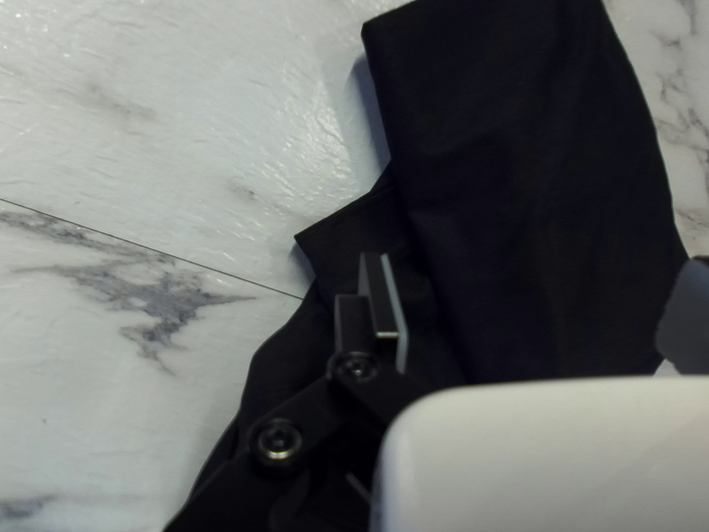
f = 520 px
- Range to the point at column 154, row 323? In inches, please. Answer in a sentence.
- Along the camera's viewing axis, the point at column 154, row 323 is 9.3 in out.
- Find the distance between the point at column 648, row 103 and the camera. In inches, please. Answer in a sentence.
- The distance from the camera to the point at column 648, row 103 is 14.3 in.
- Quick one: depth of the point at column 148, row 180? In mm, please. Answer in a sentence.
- The range from the camera to the point at column 148, row 180 is 225 mm.
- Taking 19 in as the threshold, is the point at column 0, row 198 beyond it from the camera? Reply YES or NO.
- NO
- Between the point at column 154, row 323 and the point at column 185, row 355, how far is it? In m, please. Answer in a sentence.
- Measured in 3D, the distance from the point at column 185, row 355 to the point at column 154, row 323 is 0.022 m.
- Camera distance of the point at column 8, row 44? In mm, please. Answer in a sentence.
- From where the picture was taken, the point at column 8, row 44 is about 195 mm away.
